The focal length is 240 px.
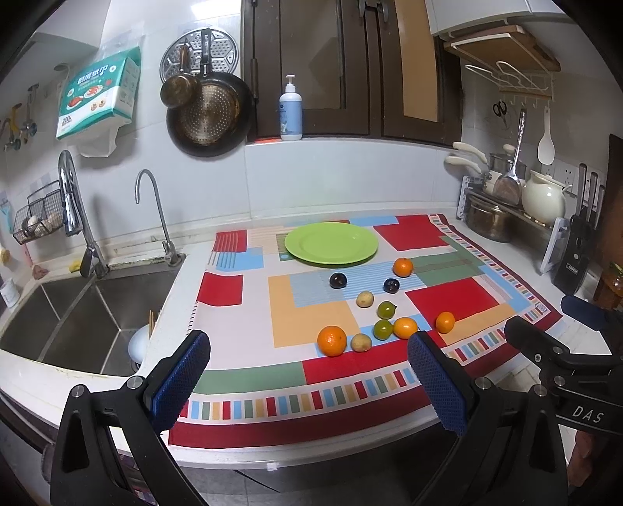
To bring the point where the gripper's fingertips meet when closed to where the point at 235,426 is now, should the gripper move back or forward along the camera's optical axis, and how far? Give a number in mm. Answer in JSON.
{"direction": "forward", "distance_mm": 81}

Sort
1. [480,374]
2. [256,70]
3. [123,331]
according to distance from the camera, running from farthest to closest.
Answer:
[123,331]
[256,70]
[480,374]

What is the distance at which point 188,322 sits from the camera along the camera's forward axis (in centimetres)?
34.3

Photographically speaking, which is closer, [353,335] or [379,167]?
[353,335]

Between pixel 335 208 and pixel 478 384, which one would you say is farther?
pixel 335 208

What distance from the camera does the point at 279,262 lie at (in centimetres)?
51.5

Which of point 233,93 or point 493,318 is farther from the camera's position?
point 233,93

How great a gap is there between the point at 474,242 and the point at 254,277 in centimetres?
62.2

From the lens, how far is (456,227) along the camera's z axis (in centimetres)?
68.0

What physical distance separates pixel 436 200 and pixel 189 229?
0.793 metres

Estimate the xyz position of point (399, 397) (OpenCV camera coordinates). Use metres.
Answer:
(0.108, 0.159, 0.237)

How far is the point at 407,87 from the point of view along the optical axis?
57.1cm

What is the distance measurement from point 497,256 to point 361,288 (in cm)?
44.2

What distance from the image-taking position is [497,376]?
226 mm

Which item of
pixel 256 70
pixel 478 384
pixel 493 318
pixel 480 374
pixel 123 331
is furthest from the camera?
pixel 123 331

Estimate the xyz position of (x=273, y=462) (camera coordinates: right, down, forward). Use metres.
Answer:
(-0.036, 0.201, 0.178)

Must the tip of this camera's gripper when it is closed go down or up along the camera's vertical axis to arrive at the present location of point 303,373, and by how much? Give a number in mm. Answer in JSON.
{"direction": "down", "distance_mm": 102}

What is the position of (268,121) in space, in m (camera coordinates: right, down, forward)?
(-0.113, -0.395, 0.573)

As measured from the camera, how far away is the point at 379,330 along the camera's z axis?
12.31 inches

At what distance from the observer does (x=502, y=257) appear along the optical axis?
50.9 cm

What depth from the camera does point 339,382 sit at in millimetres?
264

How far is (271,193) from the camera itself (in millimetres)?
619

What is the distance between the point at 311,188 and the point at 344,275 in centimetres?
31.3

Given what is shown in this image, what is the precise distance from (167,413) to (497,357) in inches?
15.55

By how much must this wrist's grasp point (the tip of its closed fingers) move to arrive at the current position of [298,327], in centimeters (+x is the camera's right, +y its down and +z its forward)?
(-1.5, 6.0, 21.9)

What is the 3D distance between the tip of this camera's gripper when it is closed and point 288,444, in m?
0.167

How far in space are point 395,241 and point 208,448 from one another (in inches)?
22.89
